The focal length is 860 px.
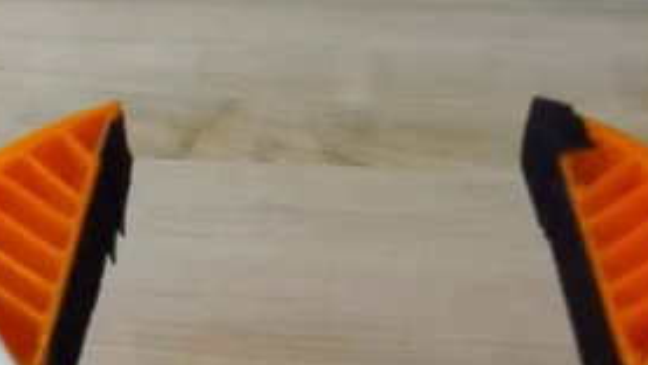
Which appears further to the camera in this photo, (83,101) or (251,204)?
(83,101)

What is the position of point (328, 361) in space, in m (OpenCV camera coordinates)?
(0.002, 0.067, 0.331)

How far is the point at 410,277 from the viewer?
359mm

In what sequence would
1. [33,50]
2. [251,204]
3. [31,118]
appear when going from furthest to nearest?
[33,50]
[31,118]
[251,204]

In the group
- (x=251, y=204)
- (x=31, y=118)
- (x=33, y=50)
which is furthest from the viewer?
(x=33, y=50)

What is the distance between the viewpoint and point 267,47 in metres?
0.465

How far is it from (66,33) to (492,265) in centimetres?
26.9

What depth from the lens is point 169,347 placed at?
0.336 metres

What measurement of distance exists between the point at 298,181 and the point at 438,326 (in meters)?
0.096

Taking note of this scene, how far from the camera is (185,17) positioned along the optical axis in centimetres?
48.5

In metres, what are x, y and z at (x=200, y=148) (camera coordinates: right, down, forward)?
(-0.060, -0.017, 0.410)

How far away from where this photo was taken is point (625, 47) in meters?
0.464

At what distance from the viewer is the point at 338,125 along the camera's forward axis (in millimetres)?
422

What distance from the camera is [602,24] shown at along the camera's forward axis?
48.0 centimetres

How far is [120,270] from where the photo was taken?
0.361 metres

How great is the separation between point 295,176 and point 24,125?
14.0cm

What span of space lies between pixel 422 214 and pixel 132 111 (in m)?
0.156

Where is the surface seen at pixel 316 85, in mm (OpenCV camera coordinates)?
(-4, -51, 442)

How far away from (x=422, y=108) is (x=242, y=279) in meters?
0.135

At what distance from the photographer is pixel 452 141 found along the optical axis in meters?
0.414

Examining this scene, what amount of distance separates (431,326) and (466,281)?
0.027 metres

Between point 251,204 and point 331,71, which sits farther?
point 331,71

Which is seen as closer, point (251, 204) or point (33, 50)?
point (251, 204)
